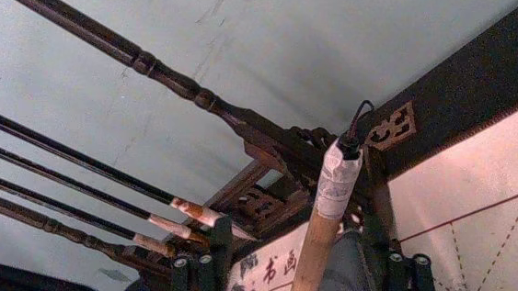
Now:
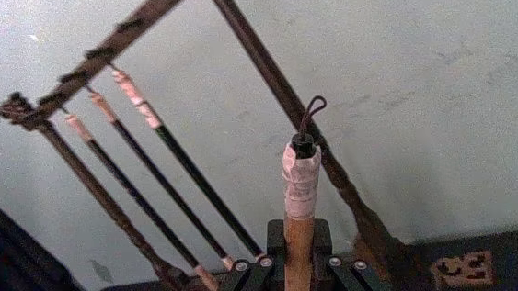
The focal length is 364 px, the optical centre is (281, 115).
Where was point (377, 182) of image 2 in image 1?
[284, 80]
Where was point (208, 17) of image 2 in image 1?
out of view
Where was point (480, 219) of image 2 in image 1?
[396, 74]
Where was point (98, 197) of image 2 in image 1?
[11, 214]
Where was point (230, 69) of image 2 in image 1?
hidden
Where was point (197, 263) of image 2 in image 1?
[133, 234]
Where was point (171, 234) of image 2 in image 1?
[92, 217]
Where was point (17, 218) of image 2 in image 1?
[12, 263]
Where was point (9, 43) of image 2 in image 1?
out of view
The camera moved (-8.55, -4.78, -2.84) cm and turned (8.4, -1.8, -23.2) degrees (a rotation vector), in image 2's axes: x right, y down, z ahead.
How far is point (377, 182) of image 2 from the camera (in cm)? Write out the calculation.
Same point in image 1: (284, 80)
Lens distortion: small
Without the rotation = (284, 80) rotated by (-8.4, 1.8, 23.2) degrees = (298, 138)
Disparity in x = 298 - 377 = -79 px
Pixels from centre = 298 - 281 = 17 px
Depth = (focal length * move right - pixels from centre * move ahead) / disparity = (364 * (-8.55) - 17 * (-2.84)) / (-79) = (-3112.2 - (-48.28)) / (-79) = -3063.92 / (-79) = 38.8 cm
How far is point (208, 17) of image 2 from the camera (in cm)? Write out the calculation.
Same point in image 1: out of view, so can't triangulate
Depth by eye ~ 35.9 cm
